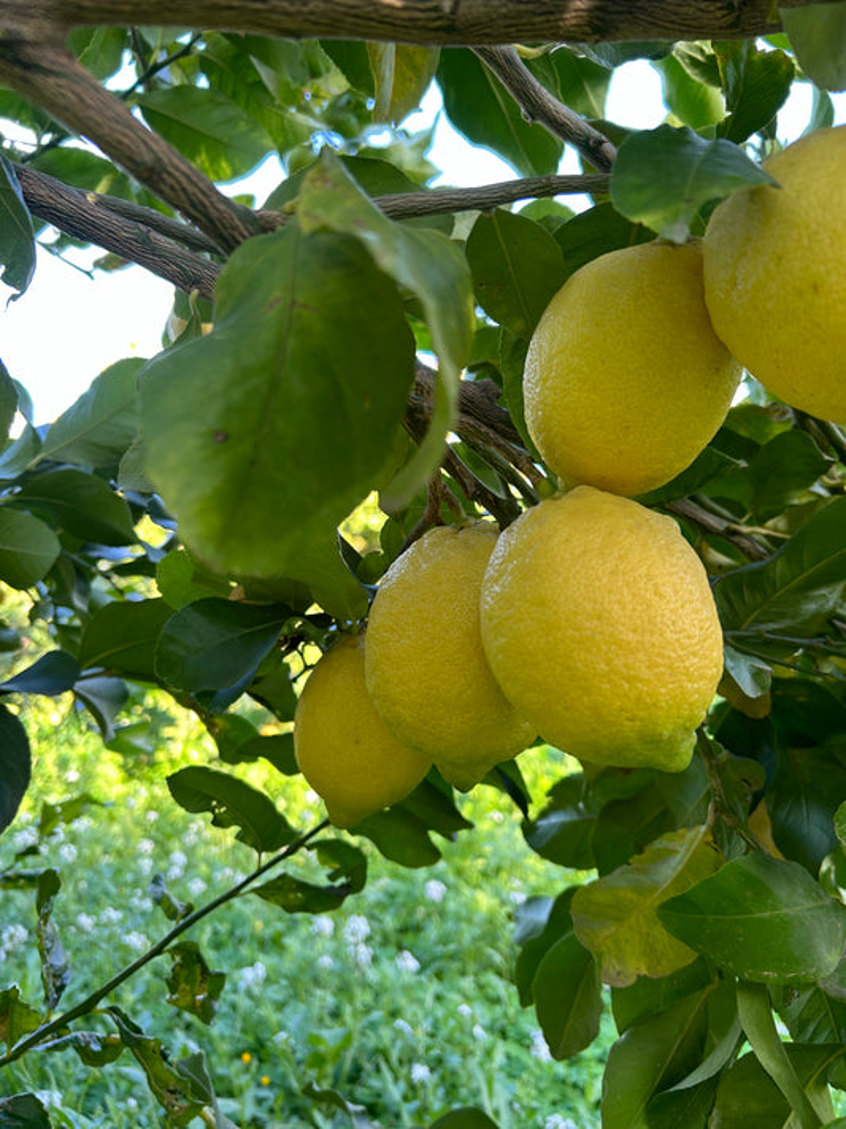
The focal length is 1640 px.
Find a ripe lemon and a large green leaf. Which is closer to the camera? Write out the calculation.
Ripe lemon: pixel (602, 629), depth ≈ 49.3 cm
Large green leaf: pixel (281, 408), depth ≈ 43.7 cm
Comparison: 43.7 < 49.3
Answer: large green leaf
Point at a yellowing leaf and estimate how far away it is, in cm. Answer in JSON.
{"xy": [637, 905], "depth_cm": 61.2}
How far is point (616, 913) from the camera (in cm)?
61.1
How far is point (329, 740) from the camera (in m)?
0.596
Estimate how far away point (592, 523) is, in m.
0.502
